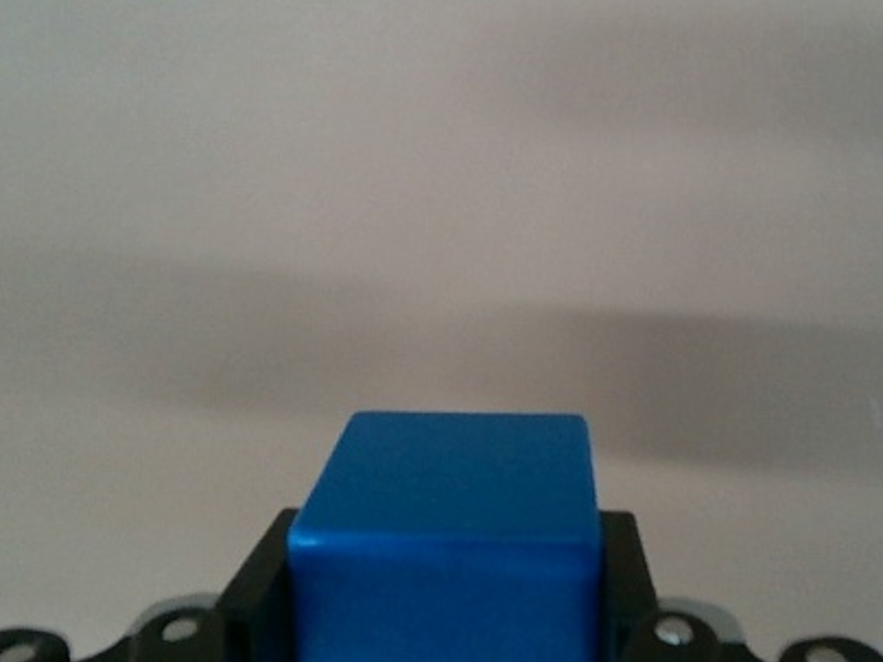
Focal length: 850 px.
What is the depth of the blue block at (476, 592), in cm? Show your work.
Real size ≈ 4.7 cm
Edge pixels: (293, 592), (597, 592)
Size in pixels = 597 - 293 = 304 px
Depth = focal length · real size / size in pixels = 850 · 4.7 / 304 = 13.1 cm
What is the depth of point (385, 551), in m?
0.128
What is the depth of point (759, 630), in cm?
31.0
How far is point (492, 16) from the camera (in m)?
0.243
